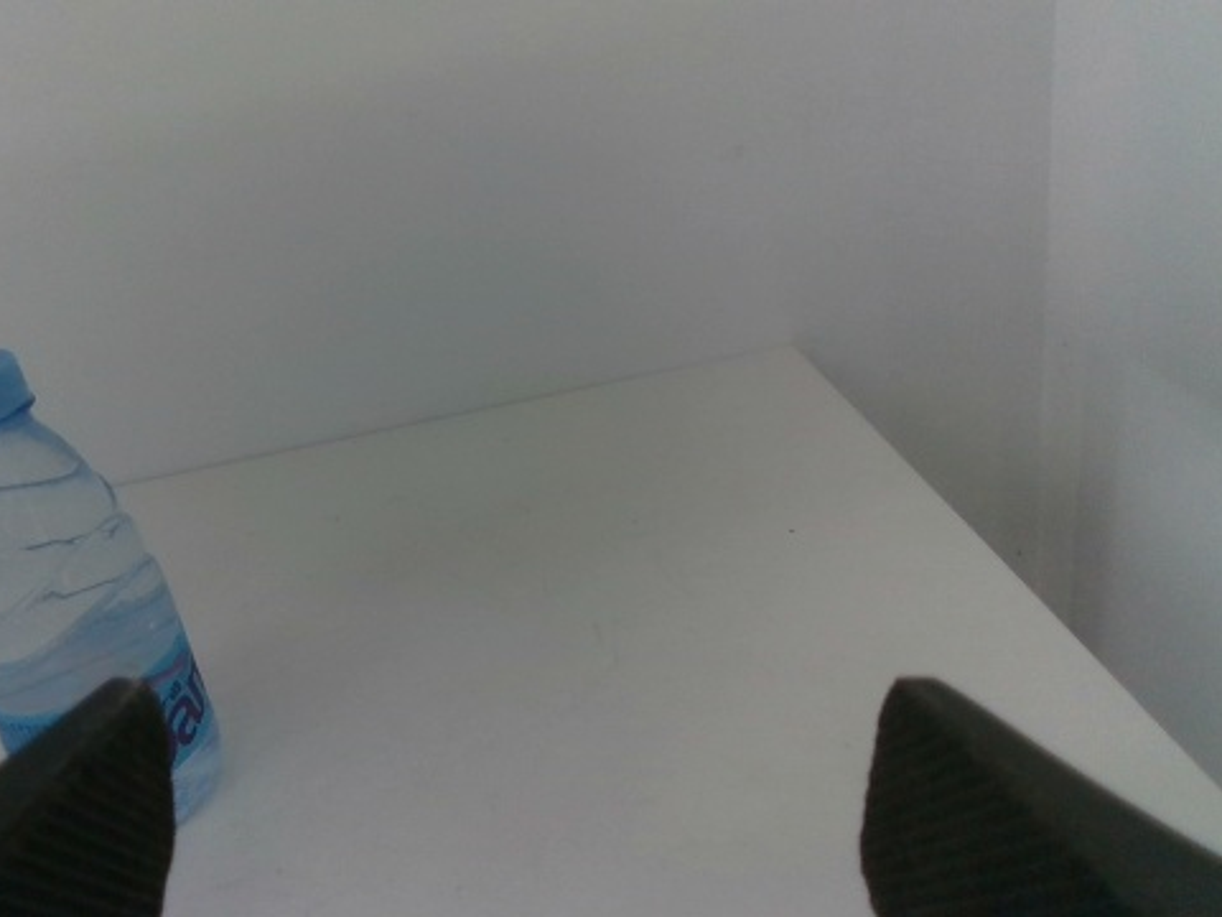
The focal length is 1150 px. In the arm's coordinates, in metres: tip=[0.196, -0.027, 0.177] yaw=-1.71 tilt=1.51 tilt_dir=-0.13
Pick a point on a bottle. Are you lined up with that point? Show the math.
Bottle: pixel (64, 622)
Where the gripper would land if lowered straight down: below the picture
Offset right in the picture ~ -0.139 m
Offset up in the picture ~ 0.195 m
Picture right, in the arm's axes = (cos(yaw), sin(yaw)) = (cos(-1.71), sin(-1.71)) = (-0.139, -0.990)
Picture up, in the arm's axes = (-sin(yaw), cos(yaw)) = (0.990, -0.139)
Move = offset right * picture right + offset up * picture up = -0.139 * (-0.139, -0.990) + 0.195 * (0.990, -0.139) = (0.212, 0.111) m
Target = tip + move = (0.196, -0.027) + (0.212, 0.111) = (0.408, 0.084) m
Length of the move = sqrt(0.212**2 + 0.111**2) = 0.239 m
Lined up (within 0.02 m)? 0.239 >= 0.02, so no
